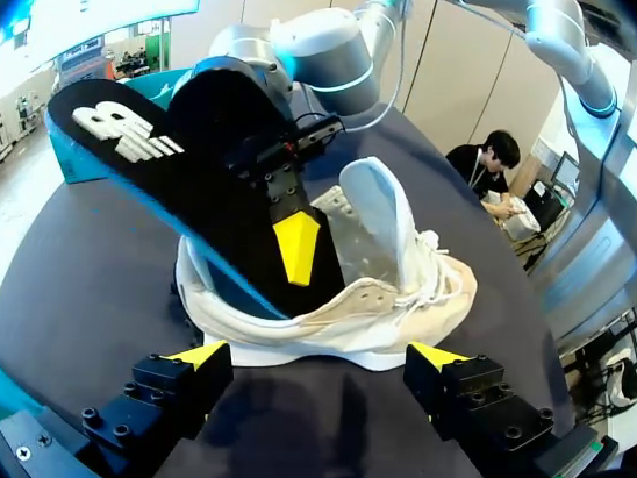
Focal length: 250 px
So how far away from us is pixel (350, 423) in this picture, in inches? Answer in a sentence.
The camera sees pixel (350, 423) at a depth of 7 in.
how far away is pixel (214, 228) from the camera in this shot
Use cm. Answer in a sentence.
Measured from the camera, pixel (214, 228) is 10 cm away.
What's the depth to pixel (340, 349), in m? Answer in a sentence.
The camera sees pixel (340, 349) at a depth of 0.17 m.
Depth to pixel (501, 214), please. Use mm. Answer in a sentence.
The z-distance from the camera to pixel (501, 214) is 1149 mm.
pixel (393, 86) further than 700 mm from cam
Yes.
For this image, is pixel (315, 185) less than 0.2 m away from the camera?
No.
